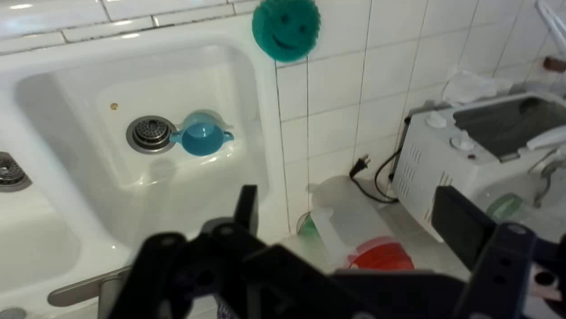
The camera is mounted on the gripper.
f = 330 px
Input: How far is the blue cup from me, looking through this camera? Give it in mm. Reply in plain English. Answer skip if you can't see it.
Output: The depth is 781 millimeters.
Input: Does the camera see the surface at <391, 105> at a greater distance than the surface at <447, 202>? Reply YES or NO.
Output: YES
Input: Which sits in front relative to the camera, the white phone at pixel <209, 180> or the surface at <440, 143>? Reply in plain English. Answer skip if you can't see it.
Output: skip
Input: The surface at <116, 267>: less than 300 millimeters from camera? Reply YES or NO.
Output: NO
Input: Give the pixel coordinates of a drain. Answer skip if you can't see it.
Output: <151, 133>
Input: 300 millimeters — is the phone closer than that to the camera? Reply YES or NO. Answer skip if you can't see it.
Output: skip
